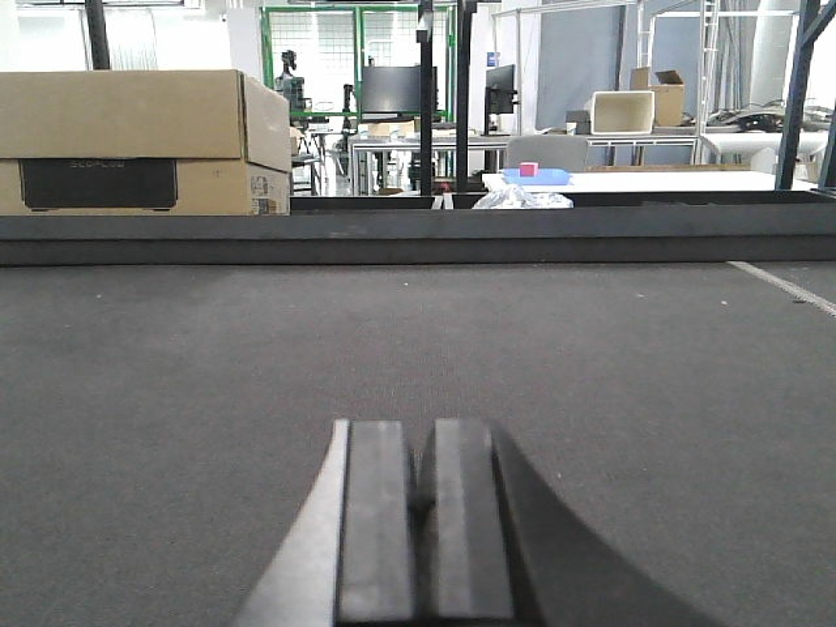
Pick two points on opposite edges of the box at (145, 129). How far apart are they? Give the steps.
Actual size: about 20.9 cm
Edge pixels: (145, 71), (145, 213)
Apparent size = 213 - 71 = 142 px
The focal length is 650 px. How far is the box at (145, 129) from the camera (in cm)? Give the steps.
Distance = focal length * actual size / apparent size = 650 * 20.9 / 142 = 95.7 cm
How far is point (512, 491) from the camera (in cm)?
9.4
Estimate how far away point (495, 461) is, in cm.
10.1
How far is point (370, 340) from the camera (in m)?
0.682
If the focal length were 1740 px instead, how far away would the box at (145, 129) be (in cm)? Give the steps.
Distance = focal length * actual size / apparent size = 1740 * 20.9 / 142 = 256.1 cm
